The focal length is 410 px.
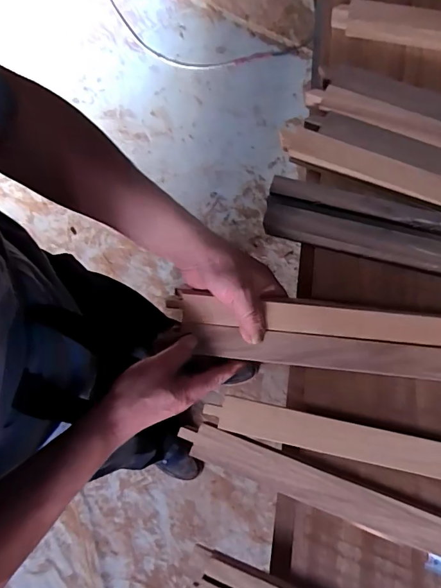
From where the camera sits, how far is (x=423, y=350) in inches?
16.10

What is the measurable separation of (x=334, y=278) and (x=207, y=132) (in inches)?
45.46

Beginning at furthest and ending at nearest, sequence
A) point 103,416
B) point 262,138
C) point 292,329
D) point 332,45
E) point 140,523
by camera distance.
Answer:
point 262,138 → point 140,523 → point 332,45 → point 292,329 → point 103,416

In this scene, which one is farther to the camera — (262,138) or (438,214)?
(262,138)

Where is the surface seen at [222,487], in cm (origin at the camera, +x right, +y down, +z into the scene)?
(1.6, 56.2, 119.8)

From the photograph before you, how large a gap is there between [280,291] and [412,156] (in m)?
0.230

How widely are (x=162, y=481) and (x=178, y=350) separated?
0.957m

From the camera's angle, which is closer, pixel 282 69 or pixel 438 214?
pixel 438 214

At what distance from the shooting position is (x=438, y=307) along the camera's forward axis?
0.466 m

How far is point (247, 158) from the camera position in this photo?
1401 millimetres

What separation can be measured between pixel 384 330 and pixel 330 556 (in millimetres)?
240

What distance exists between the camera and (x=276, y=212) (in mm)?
474

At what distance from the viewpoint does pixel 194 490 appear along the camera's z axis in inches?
47.96

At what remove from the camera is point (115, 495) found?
126.1 centimetres

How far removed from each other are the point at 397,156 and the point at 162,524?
1.175m

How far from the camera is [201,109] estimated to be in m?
1.516

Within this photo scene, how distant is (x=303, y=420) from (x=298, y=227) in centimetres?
21.5

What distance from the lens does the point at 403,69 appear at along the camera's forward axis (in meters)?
0.547

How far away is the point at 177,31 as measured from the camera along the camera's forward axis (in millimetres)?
1566

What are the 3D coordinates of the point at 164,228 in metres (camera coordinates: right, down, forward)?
(-0.051, -0.064, 0.420)

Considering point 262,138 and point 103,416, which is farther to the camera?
point 262,138

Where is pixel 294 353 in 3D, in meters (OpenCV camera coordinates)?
(0.083, 0.064, 0.435)

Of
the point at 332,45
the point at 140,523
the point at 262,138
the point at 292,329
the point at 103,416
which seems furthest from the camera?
the point at 262,138
